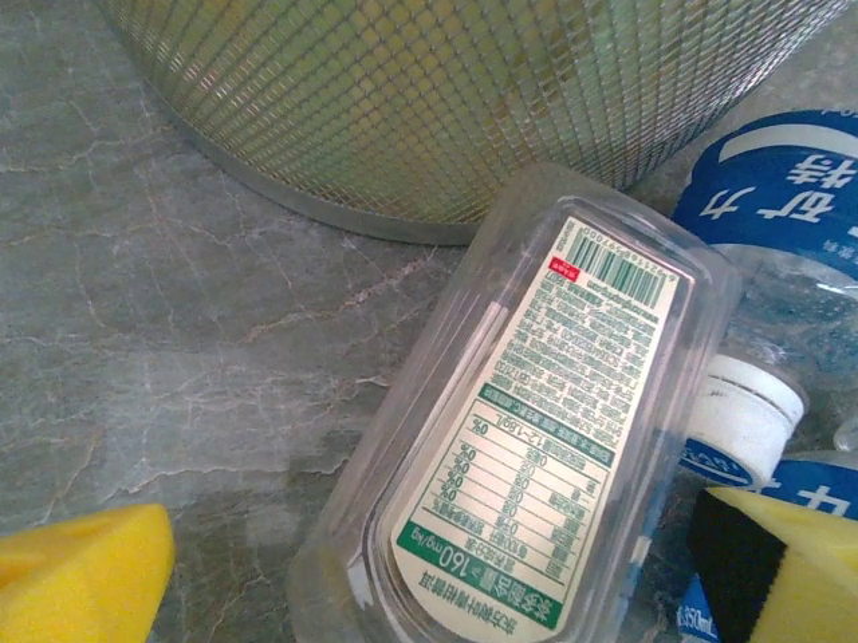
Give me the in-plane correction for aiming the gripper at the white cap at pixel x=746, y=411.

The end effector points straight at the white cap at pixel x=746, y=411 after shifting 7.0 cm to the right and 0.4 cm up.

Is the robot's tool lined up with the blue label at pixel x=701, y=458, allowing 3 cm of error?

no

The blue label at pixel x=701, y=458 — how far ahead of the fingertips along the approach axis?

Along where the gripper points, the separation between its tips and the blue label at pixel x=701, y=458 is 3.0 cm.

